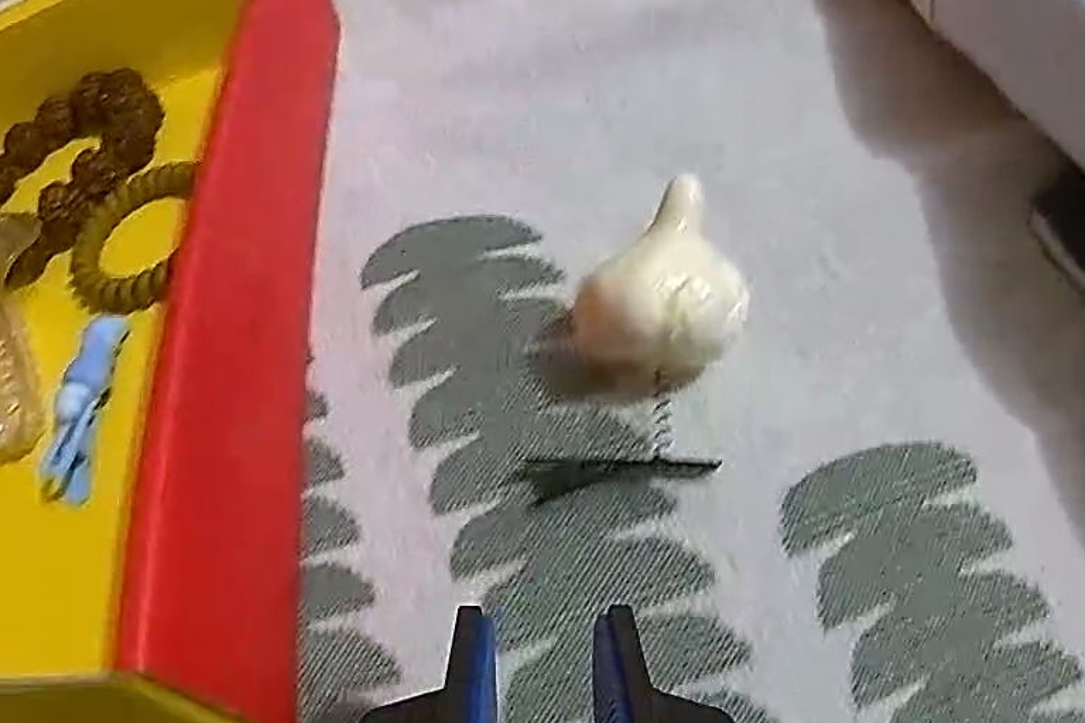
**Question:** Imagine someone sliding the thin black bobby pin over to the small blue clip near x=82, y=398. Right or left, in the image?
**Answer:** left

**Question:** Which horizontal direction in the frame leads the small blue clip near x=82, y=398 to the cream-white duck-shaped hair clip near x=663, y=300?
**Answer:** right

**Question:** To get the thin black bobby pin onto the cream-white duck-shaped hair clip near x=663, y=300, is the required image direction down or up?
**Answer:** up

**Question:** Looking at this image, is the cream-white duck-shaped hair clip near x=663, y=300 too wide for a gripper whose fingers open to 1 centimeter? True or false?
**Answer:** True.

